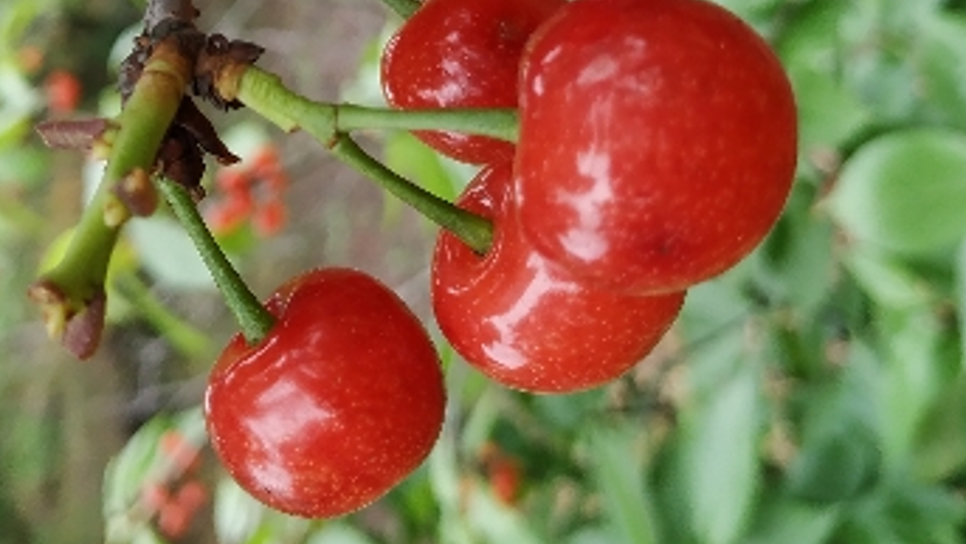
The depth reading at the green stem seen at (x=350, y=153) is 5.2 inches.
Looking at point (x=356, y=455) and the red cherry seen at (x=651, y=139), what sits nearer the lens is the red cherry seen at (x=651, y=139).
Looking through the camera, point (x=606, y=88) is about 5.1 inches away.
